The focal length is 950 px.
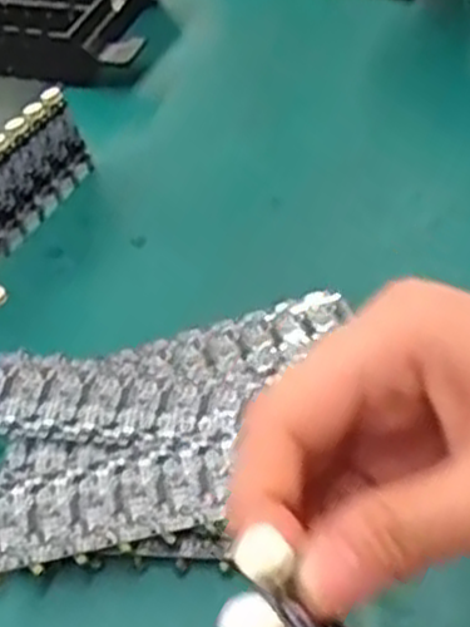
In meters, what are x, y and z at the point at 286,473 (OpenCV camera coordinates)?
(0.011, 0.033, 0.195)

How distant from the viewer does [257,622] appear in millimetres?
165

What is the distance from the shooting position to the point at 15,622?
13.02 inches

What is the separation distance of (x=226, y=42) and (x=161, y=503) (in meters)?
0.421

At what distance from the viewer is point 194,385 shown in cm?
37.3

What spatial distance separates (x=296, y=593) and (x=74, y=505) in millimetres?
174

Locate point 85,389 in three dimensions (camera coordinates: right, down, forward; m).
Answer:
(-0.059, 0.030, 0.374)

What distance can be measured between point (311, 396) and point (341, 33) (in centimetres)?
49.6

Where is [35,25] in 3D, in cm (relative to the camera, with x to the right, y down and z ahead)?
(-12.3, -17.7, 59.9)

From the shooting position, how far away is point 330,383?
0.655 ft

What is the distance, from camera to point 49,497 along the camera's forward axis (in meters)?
0.346

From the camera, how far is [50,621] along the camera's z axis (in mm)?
331

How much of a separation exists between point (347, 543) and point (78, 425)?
19.1 cm

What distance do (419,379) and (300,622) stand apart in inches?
2.25

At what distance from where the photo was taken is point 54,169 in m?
0.507

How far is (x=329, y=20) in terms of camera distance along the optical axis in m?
0.650

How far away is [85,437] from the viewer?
36.3 cm
